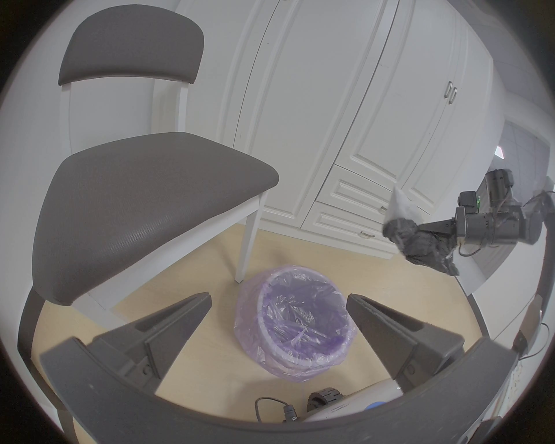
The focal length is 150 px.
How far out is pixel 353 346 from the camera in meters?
0.443

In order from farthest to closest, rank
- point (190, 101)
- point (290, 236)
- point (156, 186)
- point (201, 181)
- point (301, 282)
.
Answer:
point (290, 236) > point (190, 101) > point (301, 282) > point (201, 181) > point (156, 186)

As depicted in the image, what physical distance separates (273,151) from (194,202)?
479 millimetres

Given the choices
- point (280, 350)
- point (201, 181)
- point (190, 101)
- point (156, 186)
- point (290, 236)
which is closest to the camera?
point (156, 186)

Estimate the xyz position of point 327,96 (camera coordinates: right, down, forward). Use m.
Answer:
(0.173, -0.436, 0.407)

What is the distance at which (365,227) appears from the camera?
758mm

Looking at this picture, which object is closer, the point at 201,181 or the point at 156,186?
the point at 156,186

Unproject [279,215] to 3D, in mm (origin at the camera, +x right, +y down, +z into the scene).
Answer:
(13, -33, 734)

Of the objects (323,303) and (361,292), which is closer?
(323,303)

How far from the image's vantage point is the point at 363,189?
2.032ft

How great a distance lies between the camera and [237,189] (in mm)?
195

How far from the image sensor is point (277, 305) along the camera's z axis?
13.33 inches

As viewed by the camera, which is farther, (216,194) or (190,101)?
(190,101)

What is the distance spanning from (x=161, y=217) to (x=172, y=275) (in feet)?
1.598

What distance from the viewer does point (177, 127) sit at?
1.186 feet

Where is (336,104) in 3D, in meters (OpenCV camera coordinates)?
(0.210, -0.417, 0.421)

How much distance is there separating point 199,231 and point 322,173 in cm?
54.0

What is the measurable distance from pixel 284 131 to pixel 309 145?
0.109 m

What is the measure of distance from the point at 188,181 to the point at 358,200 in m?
0.697

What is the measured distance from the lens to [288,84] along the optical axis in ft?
1.282

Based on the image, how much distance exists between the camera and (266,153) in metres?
0.550

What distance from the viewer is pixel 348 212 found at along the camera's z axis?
2.316 ft

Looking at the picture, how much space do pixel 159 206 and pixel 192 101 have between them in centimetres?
56.6
